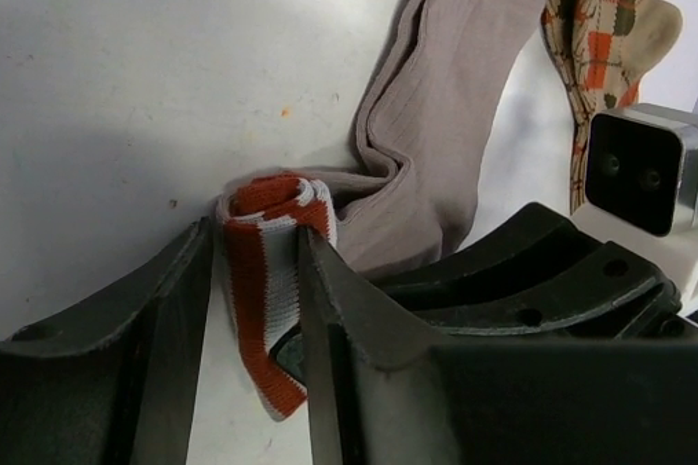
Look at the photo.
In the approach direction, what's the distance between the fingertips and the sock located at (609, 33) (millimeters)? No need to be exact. 163 millimeters
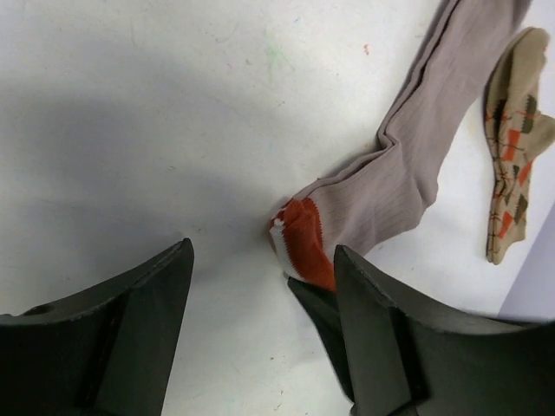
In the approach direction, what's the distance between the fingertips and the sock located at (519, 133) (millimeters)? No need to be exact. 199 millimeters
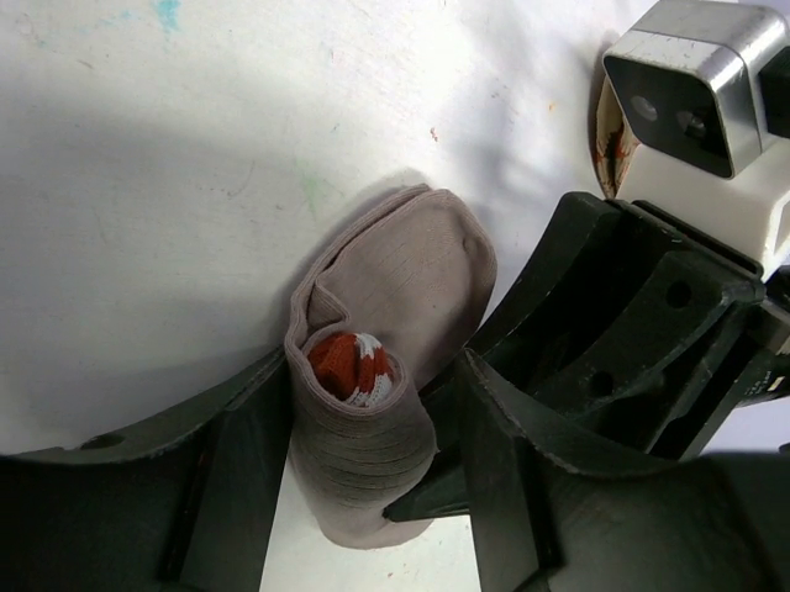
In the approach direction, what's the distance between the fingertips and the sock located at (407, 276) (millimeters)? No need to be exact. 34 millimeters
